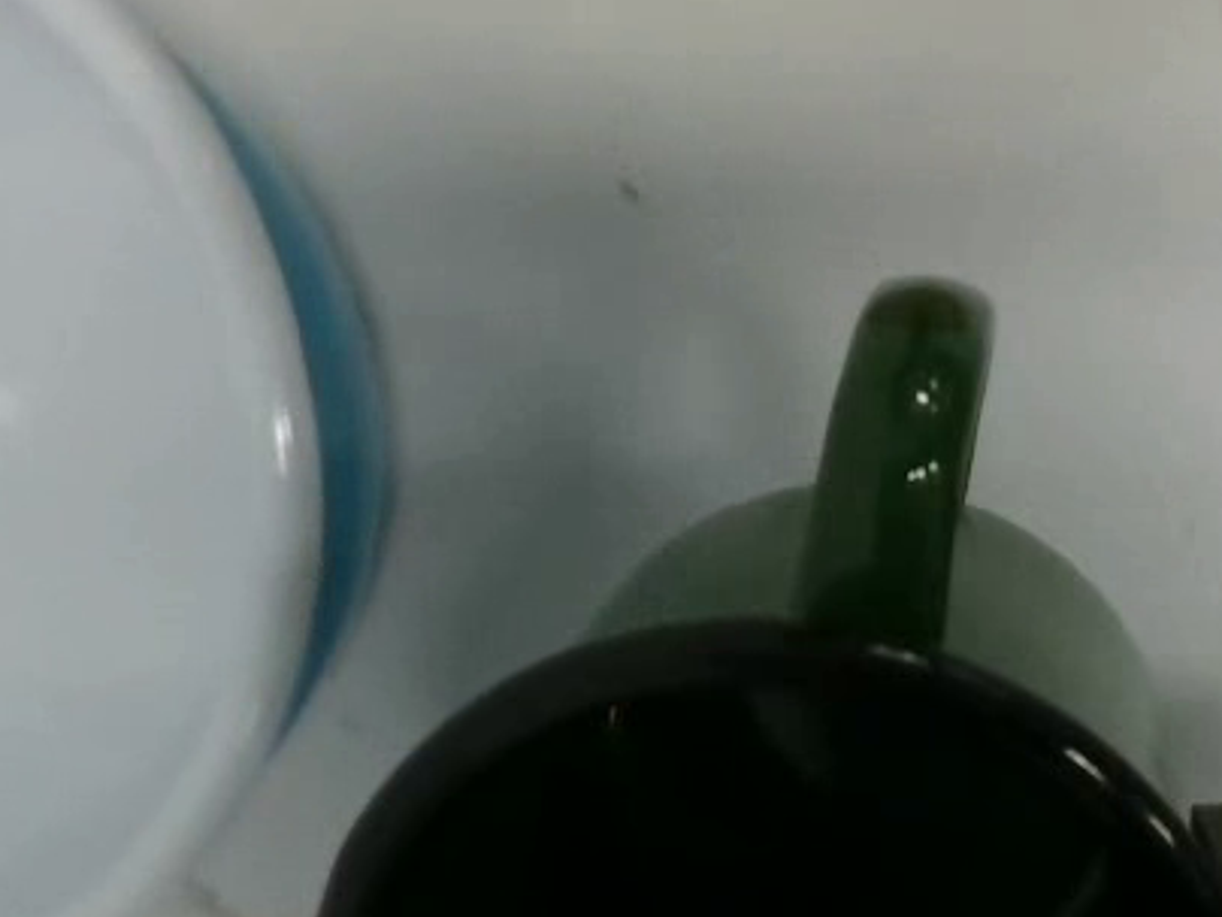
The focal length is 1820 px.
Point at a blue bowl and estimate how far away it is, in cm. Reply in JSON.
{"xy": [80, 491], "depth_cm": 28.6}
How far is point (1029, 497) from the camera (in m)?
0.280
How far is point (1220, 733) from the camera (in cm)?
28.3
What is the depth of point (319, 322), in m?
0.269
